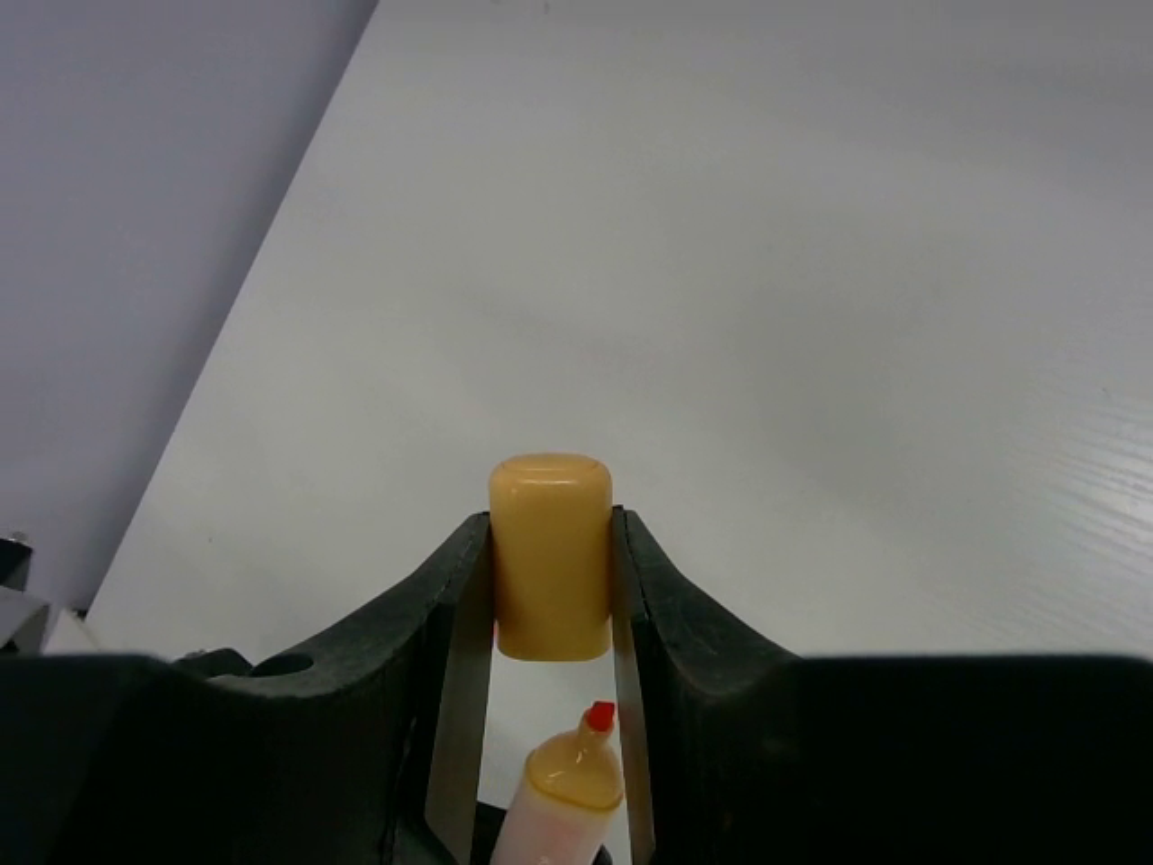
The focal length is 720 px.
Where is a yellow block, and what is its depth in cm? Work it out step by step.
Location: (550, 500)
Opposite edges: (551, 455), (551, 660)
Span in pixels = 660 - 455 = 205 px
Actual span ≈ 4.1 cm
Depth = focal length * actual span / span in pixels = 720 * 4.1 / 205 = 14.4 cm
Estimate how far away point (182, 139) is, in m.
0.50
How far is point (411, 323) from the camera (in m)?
0.46
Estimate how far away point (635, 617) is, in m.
0.09
